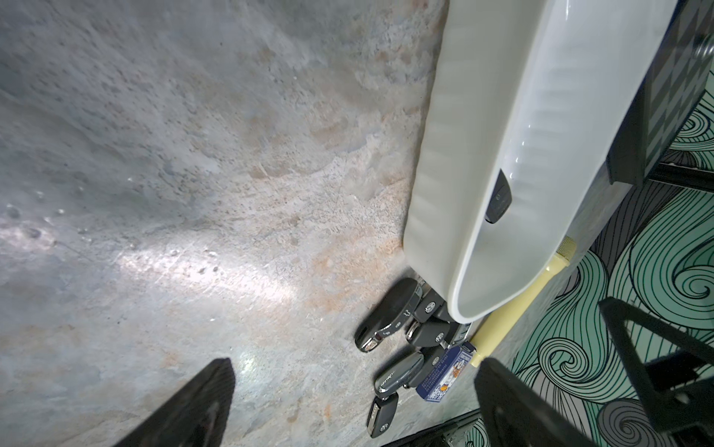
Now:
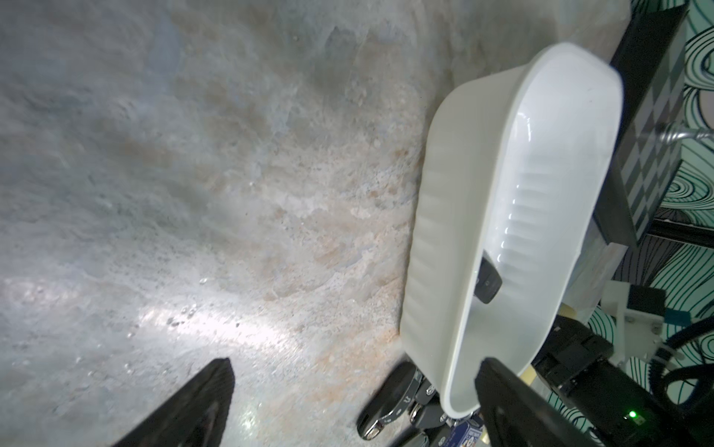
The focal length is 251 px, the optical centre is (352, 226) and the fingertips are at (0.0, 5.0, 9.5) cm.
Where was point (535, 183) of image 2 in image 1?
[562, 81]
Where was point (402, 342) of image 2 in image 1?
[405, 255]
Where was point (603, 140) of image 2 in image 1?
[658, 12]
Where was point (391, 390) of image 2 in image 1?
[391, 304]
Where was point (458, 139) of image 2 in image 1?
out of view
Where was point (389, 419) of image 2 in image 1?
[387, 332]
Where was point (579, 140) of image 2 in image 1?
[629, 15]
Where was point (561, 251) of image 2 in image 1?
[581, 163]
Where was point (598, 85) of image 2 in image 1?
out of view
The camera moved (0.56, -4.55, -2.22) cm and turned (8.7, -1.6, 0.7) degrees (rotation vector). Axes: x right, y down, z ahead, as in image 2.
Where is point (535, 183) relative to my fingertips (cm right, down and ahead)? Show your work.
Same point in image 1: (562, 81)
Lens distortion: small, but non-square pixels can throw off triangulation
Depth by eye ≈ 24.9 cm
Right of the camera ≈ 18.2 cm
Down from the camera ≈ -4.1 cm
From the fingertips = (right, down, depth) − fingertips = (18.2, -4.1, 24.9) − (0.0, 5.0, 9.5) = (18.2, -9.1, 15.4) cm
Between the fingers? no
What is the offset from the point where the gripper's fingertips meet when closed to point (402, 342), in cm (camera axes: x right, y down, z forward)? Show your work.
Same point in image 1: (405, 255)
Lens distortion: small, but non-square pixels can throw off triangulation
Depth by eye ≈ 22.5 cm
Right of the camera ≈ 4.5 cm
Down from the camera ≈ 9.7 cm
From the fingertips = (right, down, depth) − fingertips = (4.5, 9.7, 22.5) − (0.0, 5.0, 9.5) = (4.5, 4.7, 13.0) cm
Between the fingers? no
